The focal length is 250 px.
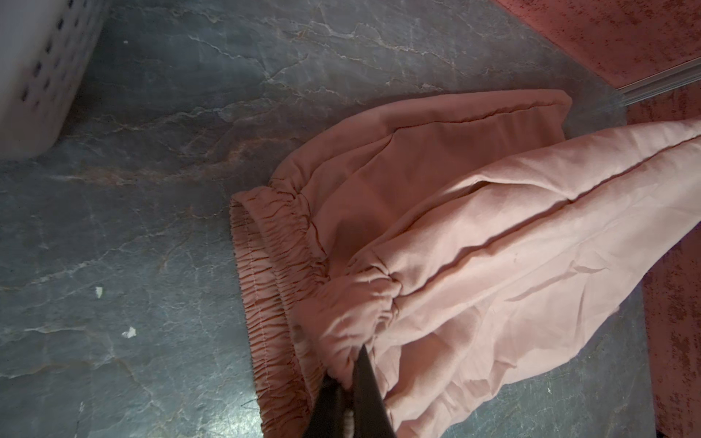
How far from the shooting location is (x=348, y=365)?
3.15 inches

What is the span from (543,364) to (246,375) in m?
0.31

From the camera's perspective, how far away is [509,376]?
0.822ft

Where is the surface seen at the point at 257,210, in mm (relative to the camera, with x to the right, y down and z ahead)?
(-59, -4, 161)

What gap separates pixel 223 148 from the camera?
7.30 inches

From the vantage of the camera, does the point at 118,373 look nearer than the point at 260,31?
Yes

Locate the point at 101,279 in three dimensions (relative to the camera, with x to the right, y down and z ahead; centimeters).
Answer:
(-14.9, 3.5, 14.9)

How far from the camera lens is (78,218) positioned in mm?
147

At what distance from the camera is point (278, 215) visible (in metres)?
0.17

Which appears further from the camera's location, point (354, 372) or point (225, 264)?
point (225, 264)

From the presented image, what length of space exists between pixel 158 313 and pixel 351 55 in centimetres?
25.7

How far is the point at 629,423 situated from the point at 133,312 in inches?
30.46

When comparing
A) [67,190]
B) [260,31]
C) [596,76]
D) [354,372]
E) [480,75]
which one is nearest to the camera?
[354,372]

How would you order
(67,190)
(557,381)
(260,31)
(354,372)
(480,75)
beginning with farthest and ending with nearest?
1. (557,381)
2. (480,75)
3. (260,31)
4. (67,190)
5. (354,372)

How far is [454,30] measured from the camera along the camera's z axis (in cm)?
31.9

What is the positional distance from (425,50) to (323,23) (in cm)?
13.0

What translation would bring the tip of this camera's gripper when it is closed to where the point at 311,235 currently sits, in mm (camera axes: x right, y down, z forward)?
(-23, -40, 68)

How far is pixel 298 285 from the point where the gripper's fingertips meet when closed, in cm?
5.9

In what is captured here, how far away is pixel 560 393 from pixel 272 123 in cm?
50.8

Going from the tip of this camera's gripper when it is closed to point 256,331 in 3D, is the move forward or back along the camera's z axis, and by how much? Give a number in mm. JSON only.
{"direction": "forward", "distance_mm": 76}

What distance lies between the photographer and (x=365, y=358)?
0.274ft

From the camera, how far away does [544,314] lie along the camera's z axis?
27.4cm

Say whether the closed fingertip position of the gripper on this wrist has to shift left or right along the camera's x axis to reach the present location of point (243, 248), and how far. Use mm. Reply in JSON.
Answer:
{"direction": "left", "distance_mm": 74}

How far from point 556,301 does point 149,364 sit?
38.1cm

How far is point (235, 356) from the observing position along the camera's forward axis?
0.582ft

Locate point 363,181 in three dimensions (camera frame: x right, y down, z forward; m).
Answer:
(0.013, -0.027, 0.199)
